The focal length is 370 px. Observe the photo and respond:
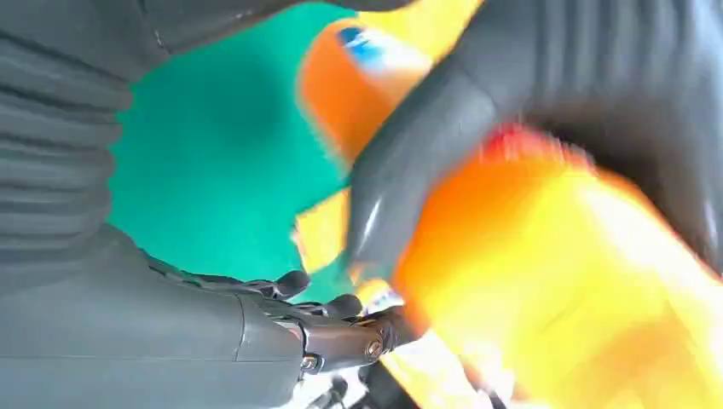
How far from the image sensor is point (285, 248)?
507mm

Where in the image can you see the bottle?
(545, 281)

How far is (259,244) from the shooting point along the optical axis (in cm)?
47.1

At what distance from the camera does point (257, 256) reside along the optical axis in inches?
18.84
